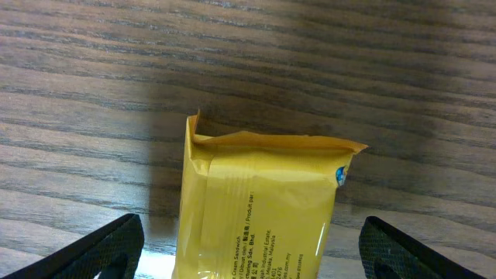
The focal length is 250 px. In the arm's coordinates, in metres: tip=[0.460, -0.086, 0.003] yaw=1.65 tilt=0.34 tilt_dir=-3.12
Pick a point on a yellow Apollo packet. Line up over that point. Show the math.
Yellow Apollo packet: at (262, 179)
Going straight down, the gripper lands at: (247, 228)
Error right in the picture ≈ 0.004 m
Error up in the picture ≈ 0.023 m
Picture right, in the arm's axes = (cos(yaw), sin(yaw)) = (cos(1.65), sin(1.65)) = (-0.079, 0.997)
Picture up, in the arm's axes = (-sin(yaw), cos(yaw)) = (-0.997, -0.079)
Move = error right * picture right + error up * picture up = 0.004 * (-0.079, 0.997) + 0.023 * (-0.997, -0.079) = (-0.023, 0.002) m
Target = tip + move = (0.460, -0.086) + (-0.023, 0.002) = (0.437, -0.084) m
Distance to move = sqrt((-0.023)^2 + 0.002^2) = 0.023 m
Already lined up (within 0.02 m)? 0.023 >= 0.02, so no
